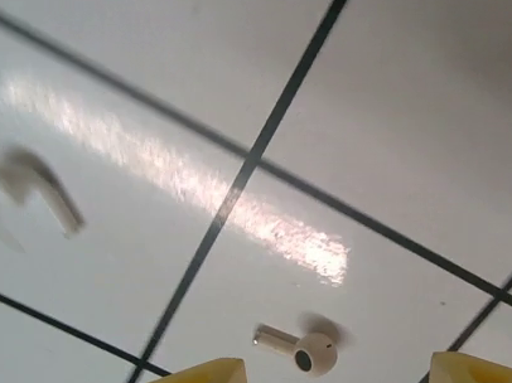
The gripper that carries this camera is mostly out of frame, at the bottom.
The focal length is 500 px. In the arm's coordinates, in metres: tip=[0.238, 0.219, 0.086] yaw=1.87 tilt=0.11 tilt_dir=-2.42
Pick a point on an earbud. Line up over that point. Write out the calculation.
Earbud: at (314, 353)
Going straight down, the gripper lands at: (344, 215)
Gap right in the image ≈ -0.012 m
Gap up in the image ≈ -0.049 m
Image right, in the arm's axes = (cos(yaw), sin(yaw)) = (cos(1.87), sin(1.87)) = (-0.295, 0.956)
Image up, in the arm's axes = (-sin(yaw), cos(yaw)) = (-0.956, -0.295)
Move = gap right × image right + gap up × image up = -0.012 × (-0.295, 0.956) + (-0.049) × (-0.956, -0.295) = (0.050, 0.003) m
New position = tip + move = (0.238, 0.219) + (0.050, 0.003) = (0.288, 0.222) m
Distance to move = √(0.050² + 0.003²) = 0.050 m
Already lined up (within 0.02 m)? 0.050 ≥ 0.02, so no
